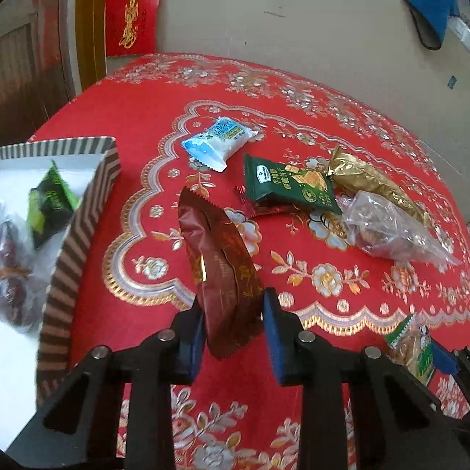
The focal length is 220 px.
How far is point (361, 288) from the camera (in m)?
0.17
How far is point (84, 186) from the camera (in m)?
0.16
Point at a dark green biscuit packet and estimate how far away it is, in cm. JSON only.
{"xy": [53, 203], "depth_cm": 11.7}
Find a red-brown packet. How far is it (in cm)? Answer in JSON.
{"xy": [230, 289], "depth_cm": 9.5}
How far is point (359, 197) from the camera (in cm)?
17.8
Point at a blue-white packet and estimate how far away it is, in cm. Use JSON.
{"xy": [214, 145], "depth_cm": 18.5}
